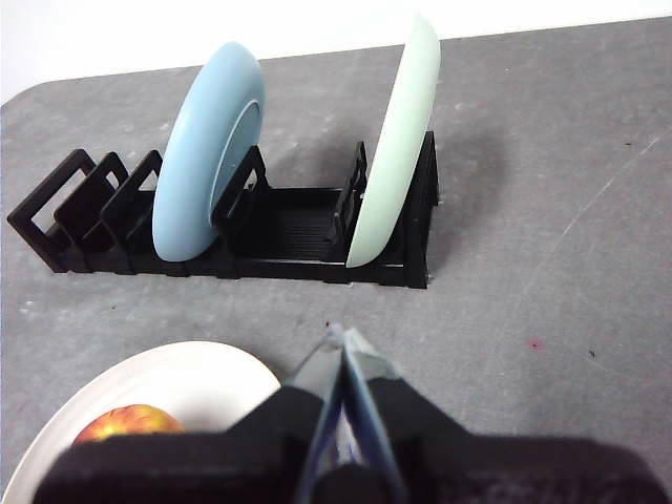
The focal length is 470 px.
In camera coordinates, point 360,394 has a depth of 9.5 cm.
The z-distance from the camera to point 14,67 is 93.2 cm.
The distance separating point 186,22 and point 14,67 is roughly 41.0 cm.
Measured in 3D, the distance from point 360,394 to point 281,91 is 67.4 cm.
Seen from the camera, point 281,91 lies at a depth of 70.7 cm.
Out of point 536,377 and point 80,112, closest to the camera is point 536,377.
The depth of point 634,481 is 5.3 cm.
